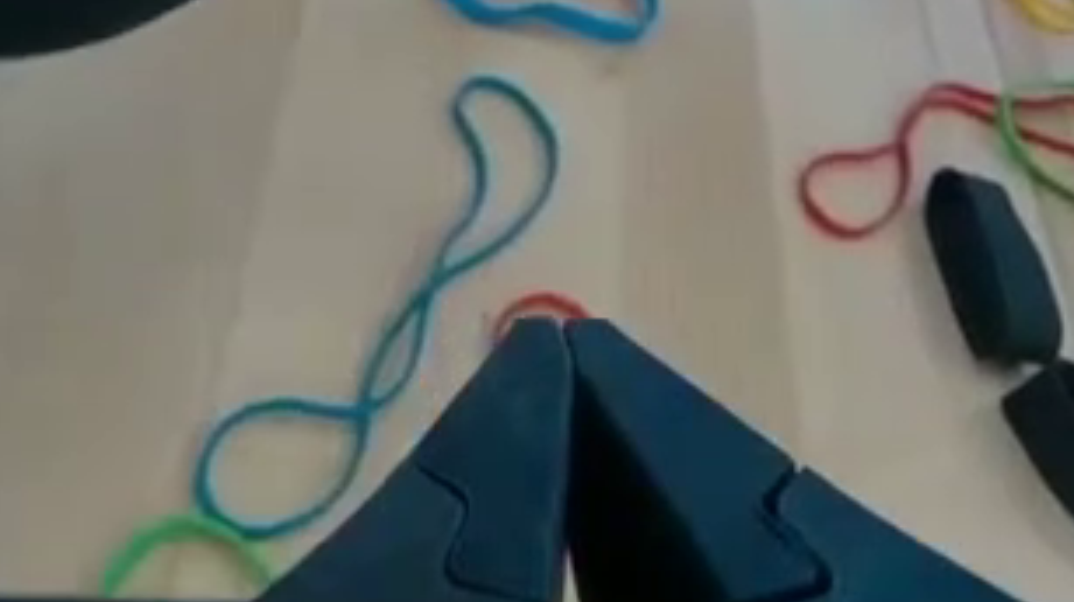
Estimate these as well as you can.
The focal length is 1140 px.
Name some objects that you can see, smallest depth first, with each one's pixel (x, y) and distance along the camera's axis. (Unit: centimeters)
1. green rubber band: [187, 526]; 22.6 cm
2. blue rubber band: [393, 358]; 26.1 cm

